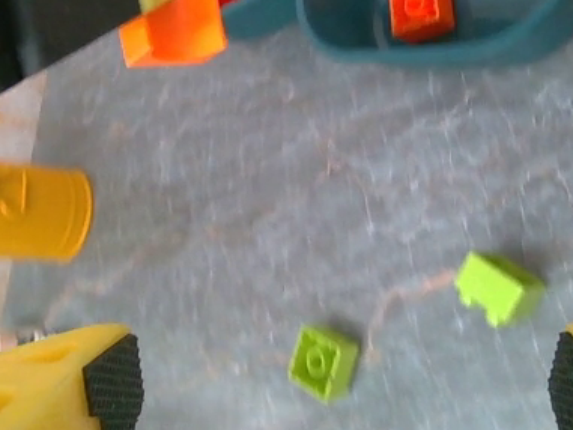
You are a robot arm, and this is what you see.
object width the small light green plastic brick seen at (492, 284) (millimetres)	39
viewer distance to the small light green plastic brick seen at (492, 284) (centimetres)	27.7
